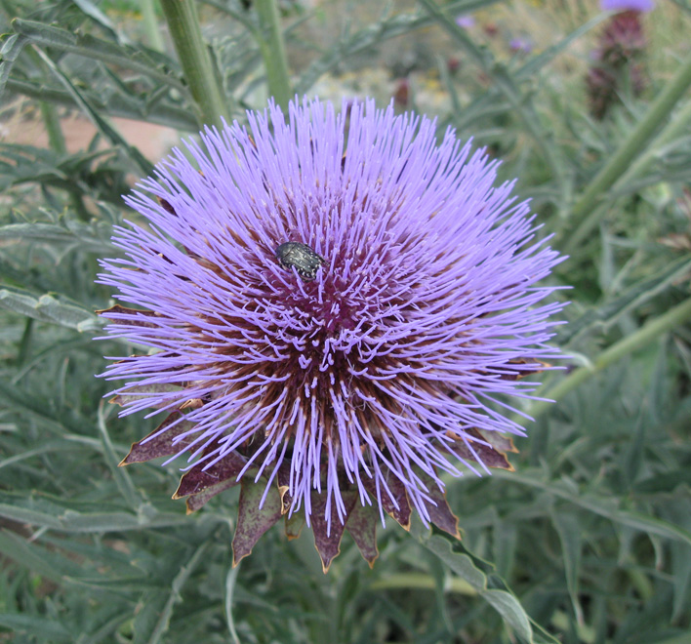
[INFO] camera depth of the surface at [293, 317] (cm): 17.8
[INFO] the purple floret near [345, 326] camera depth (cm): 18.0
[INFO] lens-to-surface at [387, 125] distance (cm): 19.7
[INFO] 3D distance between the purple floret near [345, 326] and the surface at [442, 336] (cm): 2.2
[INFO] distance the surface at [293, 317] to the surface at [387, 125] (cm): 5.6
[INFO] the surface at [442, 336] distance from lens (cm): 18.2
